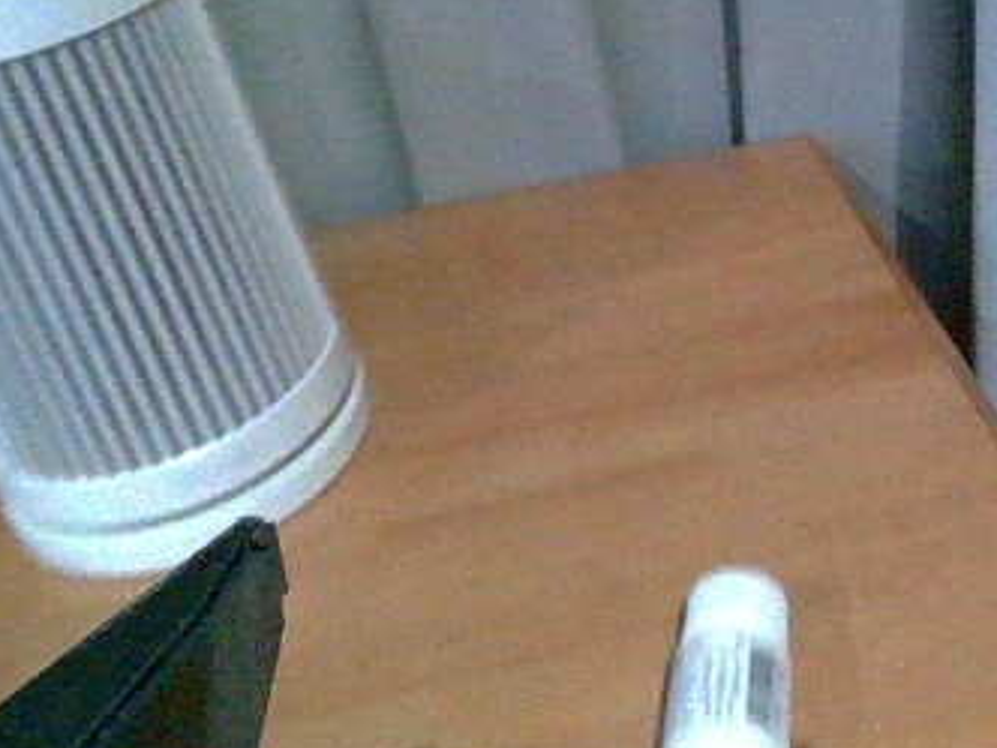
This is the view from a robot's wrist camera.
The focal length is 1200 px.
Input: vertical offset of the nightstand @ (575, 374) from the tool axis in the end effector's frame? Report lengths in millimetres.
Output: Down 171 millimetres
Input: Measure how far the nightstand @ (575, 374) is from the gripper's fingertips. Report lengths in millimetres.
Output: Around 335 millimetres
